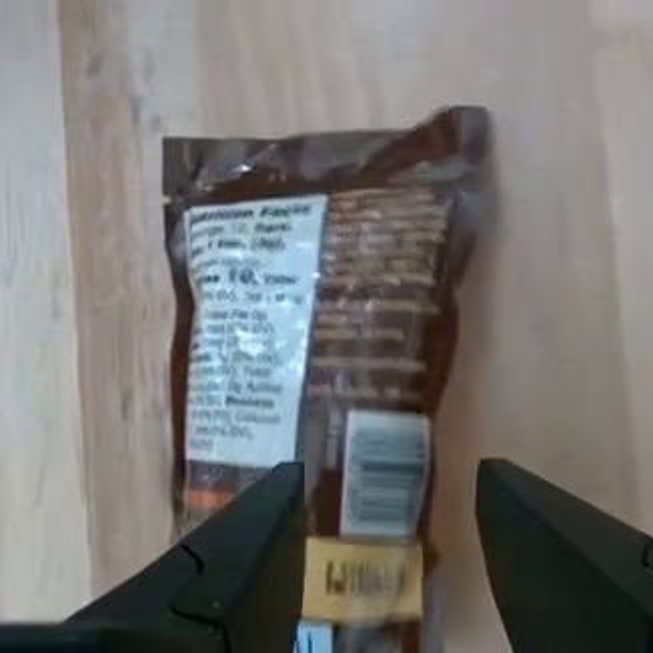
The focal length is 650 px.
Moving straight along its axis, the tool tip reaches the level of the brown packet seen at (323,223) after 4.9 centimeters.
The arm's lateral step to align the jaws with the brown packet is 1.1 centimeters to the left.
